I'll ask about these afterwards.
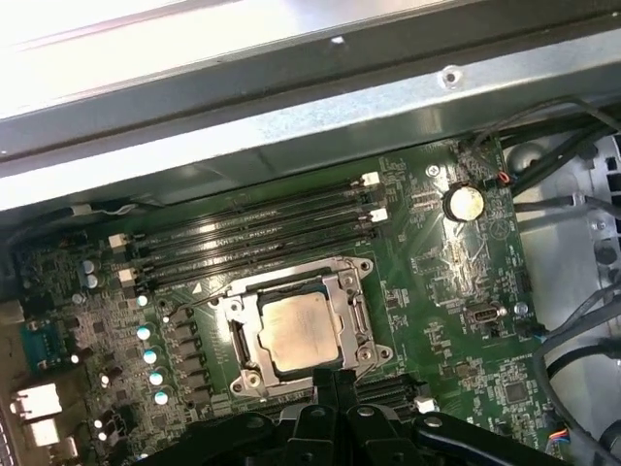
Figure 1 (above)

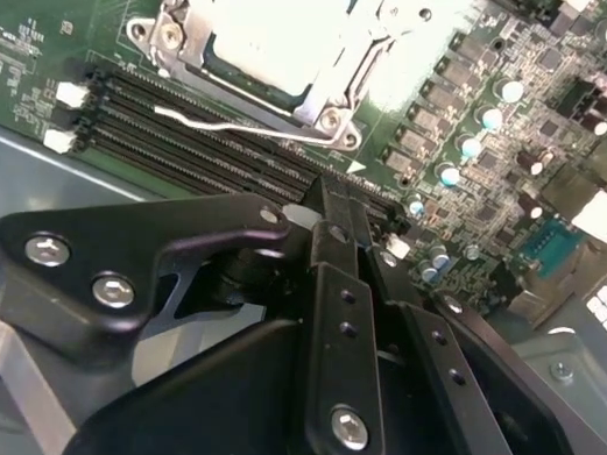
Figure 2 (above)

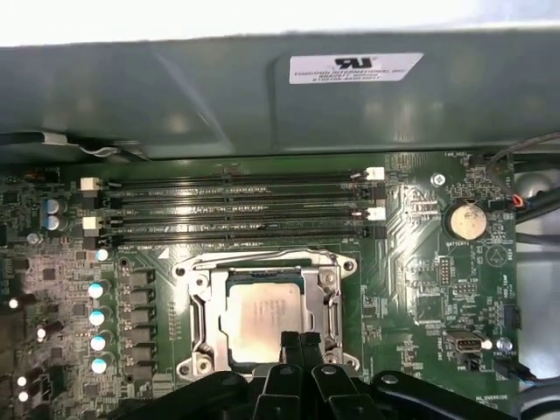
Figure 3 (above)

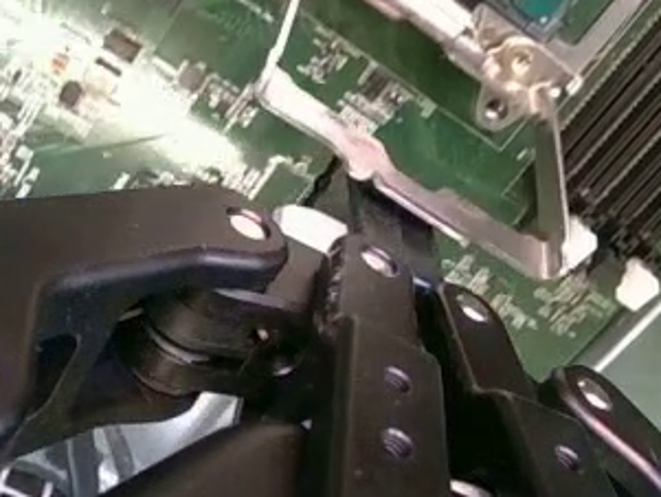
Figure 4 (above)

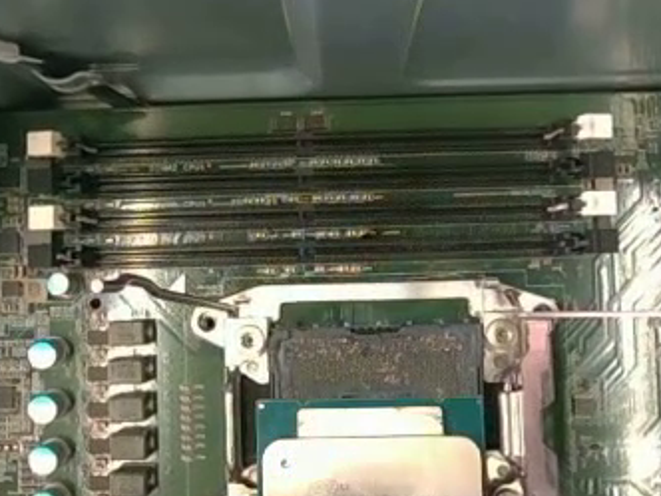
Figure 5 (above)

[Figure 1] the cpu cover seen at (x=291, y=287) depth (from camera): 0.230 metres
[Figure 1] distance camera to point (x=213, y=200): 0.230 metres
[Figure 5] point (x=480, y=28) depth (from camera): 0.177 metres
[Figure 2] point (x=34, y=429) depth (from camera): 0.066 metres
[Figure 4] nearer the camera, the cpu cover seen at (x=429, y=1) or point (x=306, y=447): Point (x=306, y=447)
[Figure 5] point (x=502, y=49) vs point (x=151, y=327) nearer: Point (x=502, y=49)
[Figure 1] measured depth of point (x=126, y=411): 0.238 metres
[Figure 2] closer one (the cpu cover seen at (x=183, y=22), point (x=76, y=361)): Point (x=76, y=361)
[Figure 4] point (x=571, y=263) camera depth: 0.198 metres
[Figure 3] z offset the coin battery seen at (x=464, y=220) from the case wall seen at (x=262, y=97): 0.085 metres
